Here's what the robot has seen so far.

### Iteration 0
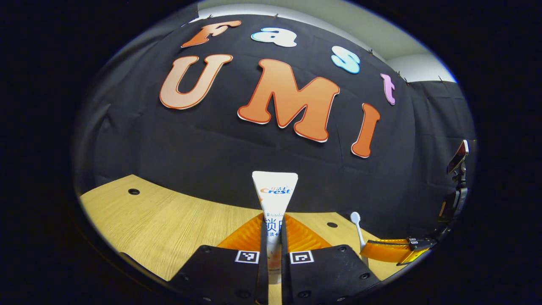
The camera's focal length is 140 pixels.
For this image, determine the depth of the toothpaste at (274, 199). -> 12.5 centimeters
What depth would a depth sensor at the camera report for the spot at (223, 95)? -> 47.6 centimeters
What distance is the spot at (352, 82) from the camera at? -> 54.6 centimeters

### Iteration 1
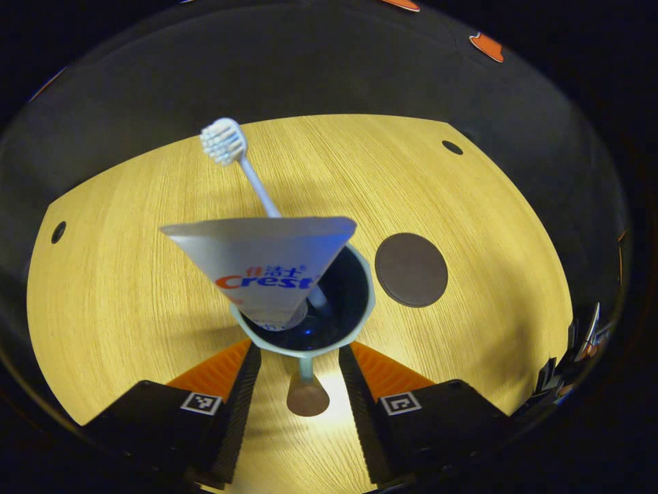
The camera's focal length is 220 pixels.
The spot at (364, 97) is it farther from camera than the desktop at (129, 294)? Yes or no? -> Yes
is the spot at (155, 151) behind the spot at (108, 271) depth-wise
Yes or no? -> Yes
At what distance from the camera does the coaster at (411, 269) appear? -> 25.0 centimeters
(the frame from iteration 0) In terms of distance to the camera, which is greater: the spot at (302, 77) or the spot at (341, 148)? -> The spot at (341, 148)
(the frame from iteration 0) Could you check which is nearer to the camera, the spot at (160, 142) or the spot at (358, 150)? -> The spot at (160, 142)
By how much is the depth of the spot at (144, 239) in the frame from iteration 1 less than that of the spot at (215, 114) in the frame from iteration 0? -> 26.3 centimeters
